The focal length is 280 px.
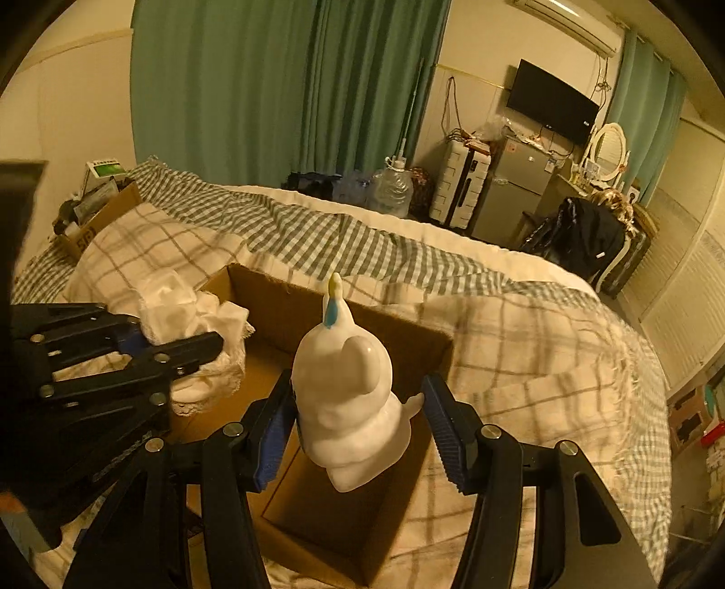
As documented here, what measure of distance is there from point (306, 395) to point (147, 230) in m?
0.392

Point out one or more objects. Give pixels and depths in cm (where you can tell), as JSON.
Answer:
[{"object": "white unicorn toy", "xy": [349, 394], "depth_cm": 8.9}, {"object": "checked quilt", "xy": [520, 354], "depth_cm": 27.7}, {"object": "open cardboard box", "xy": [281, 308], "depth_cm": 25.1}, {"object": "crumpled white lace-edged cloth", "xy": [199, 317]}]

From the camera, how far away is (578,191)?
1.397 meters

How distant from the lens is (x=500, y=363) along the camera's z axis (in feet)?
0.914

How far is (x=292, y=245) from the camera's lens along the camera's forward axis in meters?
0.396

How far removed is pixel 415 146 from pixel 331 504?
2259mm

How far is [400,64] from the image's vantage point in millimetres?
1496

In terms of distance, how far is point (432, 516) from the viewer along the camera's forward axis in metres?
0.184

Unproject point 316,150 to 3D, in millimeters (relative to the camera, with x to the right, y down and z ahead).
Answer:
(-379, -1285, 2075)

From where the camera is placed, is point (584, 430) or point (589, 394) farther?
point (589, 394)

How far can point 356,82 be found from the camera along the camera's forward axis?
163.7 centimetres

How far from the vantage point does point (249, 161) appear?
55.55 inches

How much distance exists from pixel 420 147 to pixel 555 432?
219.1cm

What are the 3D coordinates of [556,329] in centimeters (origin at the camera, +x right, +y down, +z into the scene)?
(23.9, 3.1, 28.2)

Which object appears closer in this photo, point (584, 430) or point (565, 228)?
point (584, 430)

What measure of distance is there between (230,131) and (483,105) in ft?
5.614

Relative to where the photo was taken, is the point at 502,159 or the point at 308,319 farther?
the point at 502,159

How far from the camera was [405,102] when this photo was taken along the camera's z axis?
1.701 meters
